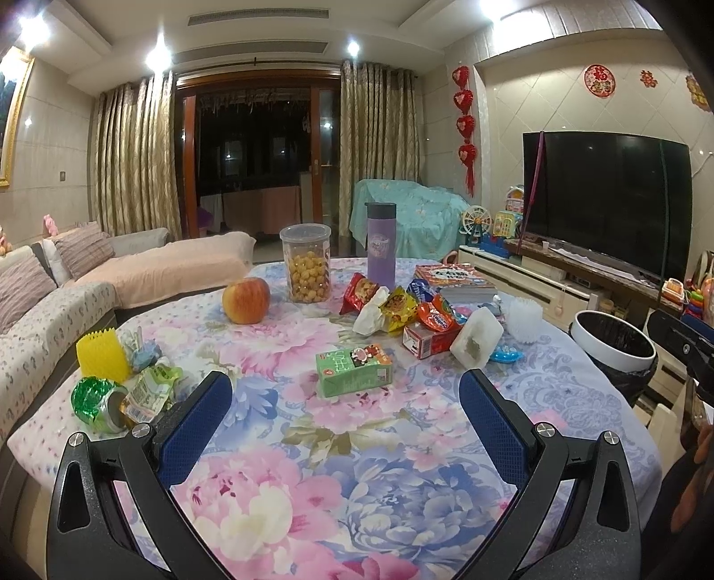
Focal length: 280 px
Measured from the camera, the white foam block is 31.7 cm away.
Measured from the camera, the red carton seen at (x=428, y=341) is 34.1 cm away.
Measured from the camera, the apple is 44.1 cm away.
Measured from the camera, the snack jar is 52.4 cm away.
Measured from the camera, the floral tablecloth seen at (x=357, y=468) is 20.3 cm away.
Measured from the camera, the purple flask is 54.9 cm away.
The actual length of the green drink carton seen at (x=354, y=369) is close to 8.5 cm.
